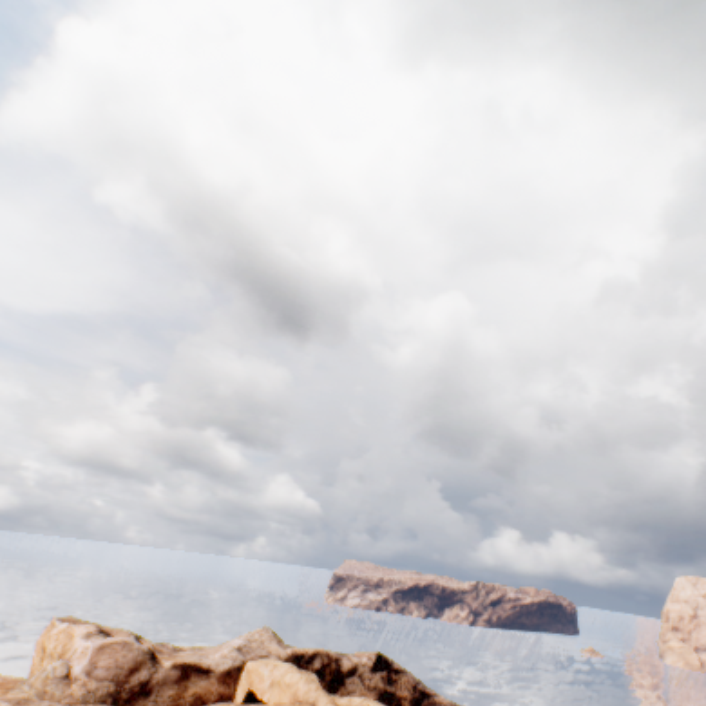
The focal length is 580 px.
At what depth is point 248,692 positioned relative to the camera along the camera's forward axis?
56.6 metres

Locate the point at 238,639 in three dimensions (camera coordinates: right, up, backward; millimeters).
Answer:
(-12719, -34313, -65434)

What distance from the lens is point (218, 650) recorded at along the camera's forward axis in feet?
203

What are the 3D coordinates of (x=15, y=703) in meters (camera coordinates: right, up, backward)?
(-19.16, -20.92, -33.89)

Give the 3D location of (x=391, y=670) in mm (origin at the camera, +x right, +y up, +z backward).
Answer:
(5247, -41045, -68744)

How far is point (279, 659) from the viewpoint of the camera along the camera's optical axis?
201 feet

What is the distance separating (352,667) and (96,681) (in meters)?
28.2

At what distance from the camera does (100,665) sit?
170ft

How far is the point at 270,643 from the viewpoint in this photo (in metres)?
64.8

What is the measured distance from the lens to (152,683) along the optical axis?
172 ft

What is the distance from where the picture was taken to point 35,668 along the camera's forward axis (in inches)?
2603

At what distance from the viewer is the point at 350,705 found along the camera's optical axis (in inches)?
2030

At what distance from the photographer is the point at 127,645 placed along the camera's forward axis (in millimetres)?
53694
